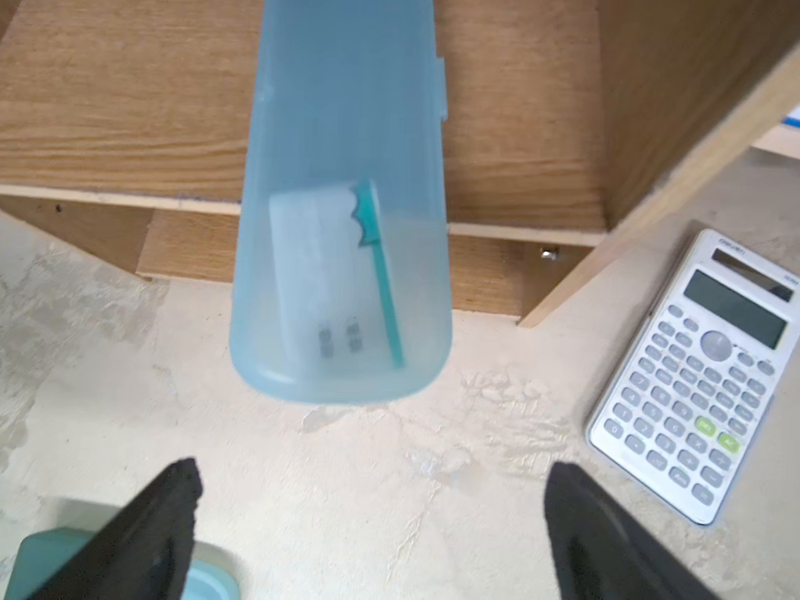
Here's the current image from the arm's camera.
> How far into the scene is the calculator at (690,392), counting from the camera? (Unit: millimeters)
The calculator at (690,392) sits about 277 millimeters away.
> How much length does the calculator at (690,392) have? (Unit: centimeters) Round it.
My estimate is 17 centimeters.
